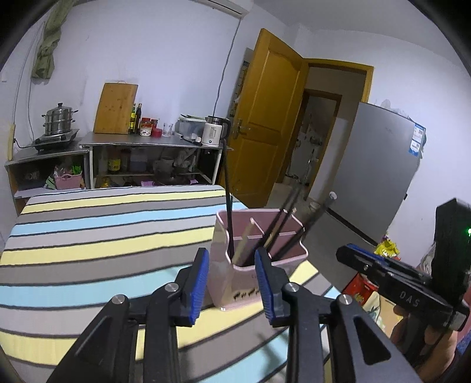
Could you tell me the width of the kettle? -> Around 206 millimetres across.
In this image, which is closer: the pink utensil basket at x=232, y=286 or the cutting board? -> The pink utensil basket is closer.
